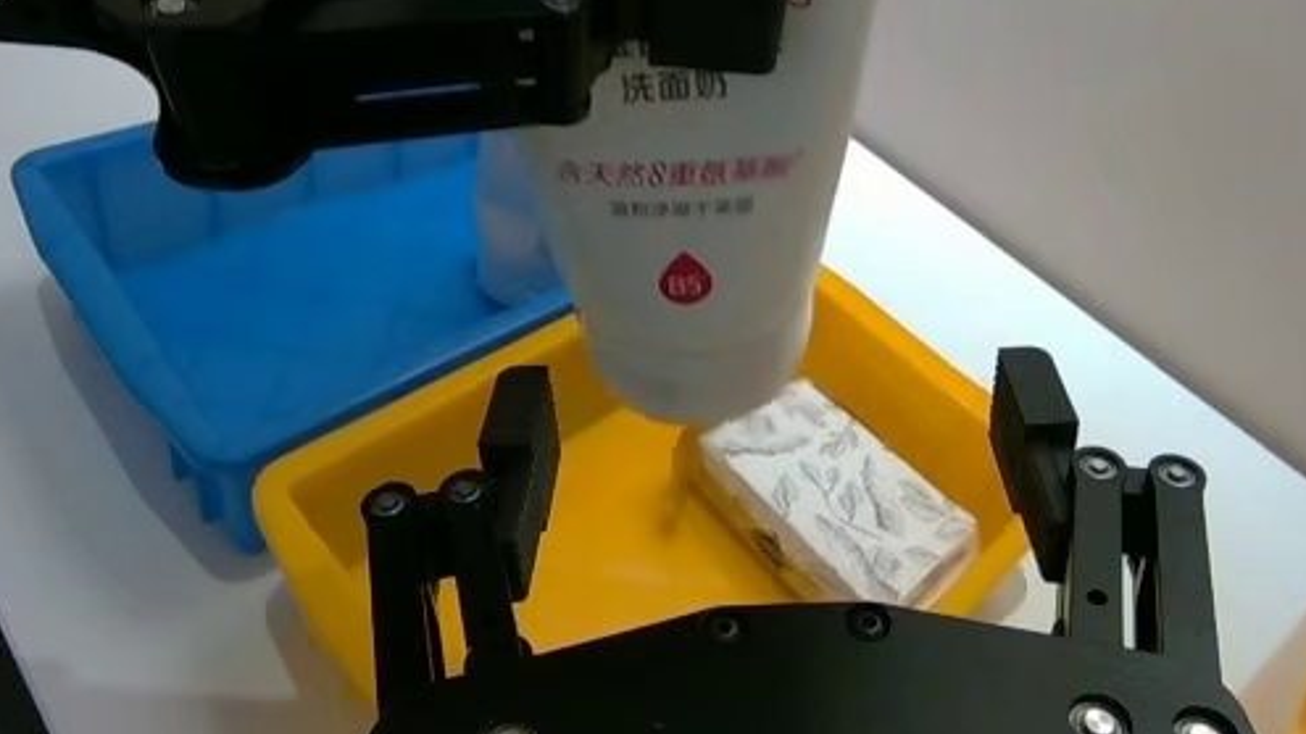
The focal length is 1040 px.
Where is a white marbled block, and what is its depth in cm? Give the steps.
Pixel: (835, 493)
Edge pixels: (778, 569), (884, 442)
Span in the image = sqrt((884 - 778)^2 + (569 - 442)^2) = 165 px
True span ≈ 6.7 cm
Depth = focal length * true span / span in the image = 1040 * 6.7 / 165 = 42.2 cm
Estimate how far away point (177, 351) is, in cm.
42.6
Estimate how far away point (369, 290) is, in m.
0.473
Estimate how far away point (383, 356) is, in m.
0.449
